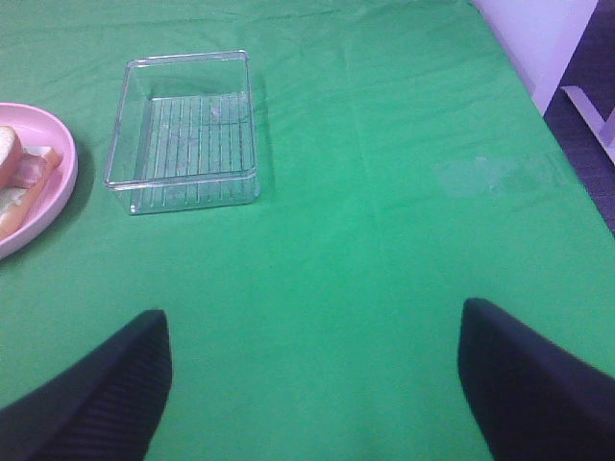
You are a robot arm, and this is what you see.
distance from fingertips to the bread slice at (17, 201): 41 centimeters
